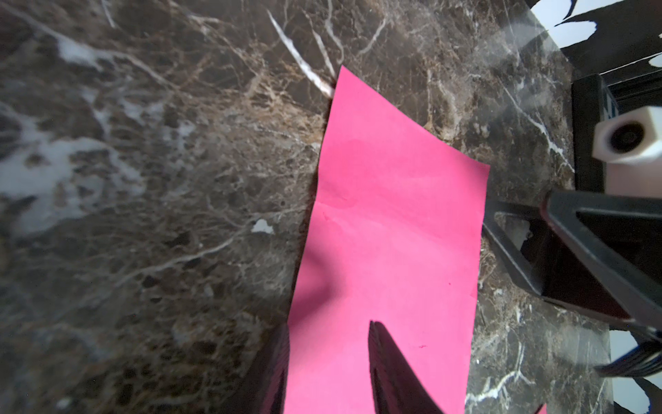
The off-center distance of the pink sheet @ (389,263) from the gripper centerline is 0.035 m right.
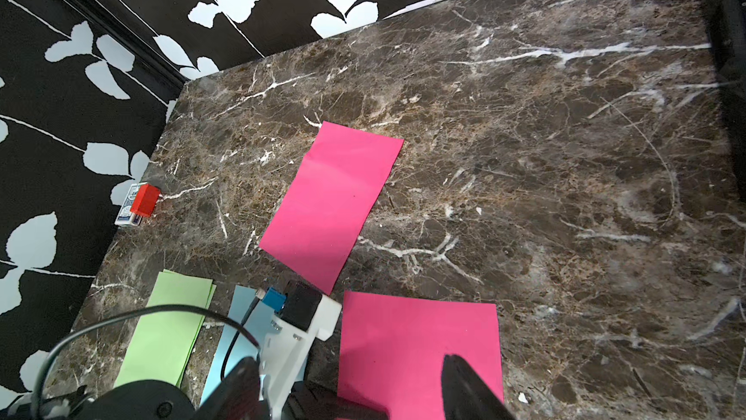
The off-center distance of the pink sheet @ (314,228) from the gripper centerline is 0.046 m left.
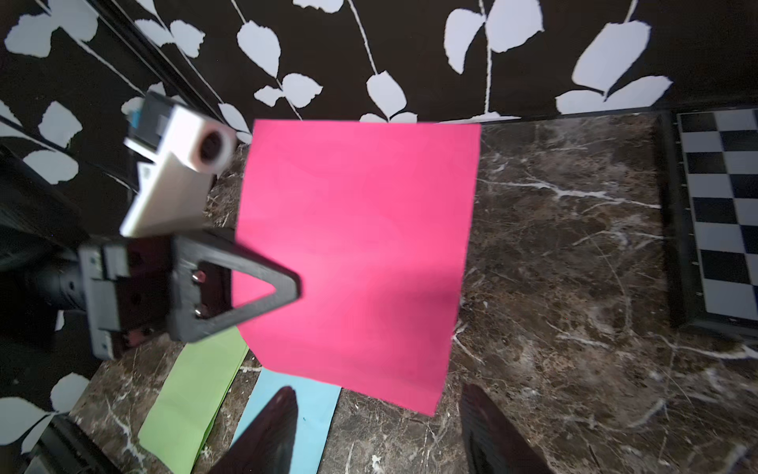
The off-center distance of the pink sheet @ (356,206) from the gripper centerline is 0.012 m left.
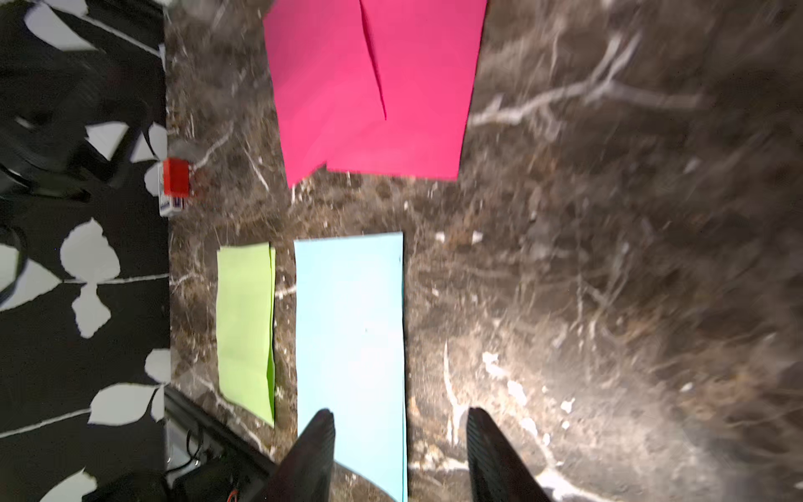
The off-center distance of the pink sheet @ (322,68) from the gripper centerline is 0.080 m left.
